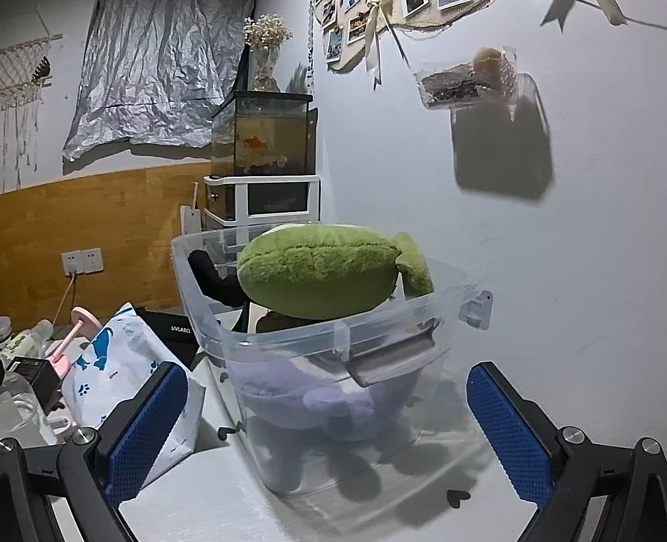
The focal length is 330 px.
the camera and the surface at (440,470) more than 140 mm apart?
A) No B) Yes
B
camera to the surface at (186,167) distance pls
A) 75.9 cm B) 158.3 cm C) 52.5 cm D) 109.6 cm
D
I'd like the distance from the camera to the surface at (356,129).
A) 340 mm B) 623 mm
B
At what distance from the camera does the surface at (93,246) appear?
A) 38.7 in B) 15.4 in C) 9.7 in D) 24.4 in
A
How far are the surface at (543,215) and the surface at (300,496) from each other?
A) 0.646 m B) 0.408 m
B
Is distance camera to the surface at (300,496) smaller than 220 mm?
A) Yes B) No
B
